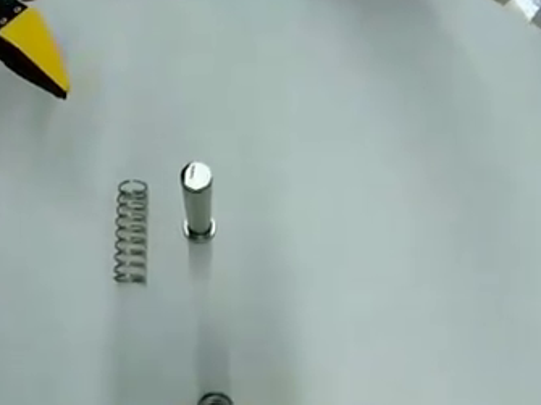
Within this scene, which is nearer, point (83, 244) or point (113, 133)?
point (83, 244)

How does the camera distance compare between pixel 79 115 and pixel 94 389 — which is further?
pixel 79 115

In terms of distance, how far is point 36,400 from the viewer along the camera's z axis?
4.71 inches

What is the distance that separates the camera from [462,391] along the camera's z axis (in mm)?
162

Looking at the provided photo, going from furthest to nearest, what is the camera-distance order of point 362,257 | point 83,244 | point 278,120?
point 278,120
point 362,257
point 83,244

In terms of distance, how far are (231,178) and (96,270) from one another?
88 millimetres

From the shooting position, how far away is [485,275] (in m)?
0.197

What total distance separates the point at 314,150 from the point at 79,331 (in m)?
0.165

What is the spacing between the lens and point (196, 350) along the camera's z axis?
0.148 meters

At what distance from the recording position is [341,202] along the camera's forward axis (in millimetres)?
195

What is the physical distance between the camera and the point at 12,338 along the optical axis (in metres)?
0.130

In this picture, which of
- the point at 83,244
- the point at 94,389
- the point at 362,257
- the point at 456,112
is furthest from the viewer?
the point at 456,112

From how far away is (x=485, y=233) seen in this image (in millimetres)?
210

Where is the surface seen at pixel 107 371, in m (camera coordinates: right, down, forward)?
(-0.076, 0.080, 0.135)

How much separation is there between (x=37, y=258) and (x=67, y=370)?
63mm

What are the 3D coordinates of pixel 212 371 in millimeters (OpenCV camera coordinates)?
(-25, 79, 145)

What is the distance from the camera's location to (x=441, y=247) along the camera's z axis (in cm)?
19.7

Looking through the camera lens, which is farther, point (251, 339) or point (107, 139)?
point (107, 139)

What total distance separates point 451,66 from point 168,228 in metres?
0.302

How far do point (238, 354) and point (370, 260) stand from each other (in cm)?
8.8

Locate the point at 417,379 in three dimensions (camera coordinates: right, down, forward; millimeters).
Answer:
(87, 92, 160)

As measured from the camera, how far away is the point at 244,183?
0.189m

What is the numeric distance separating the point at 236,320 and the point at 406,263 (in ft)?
0.338
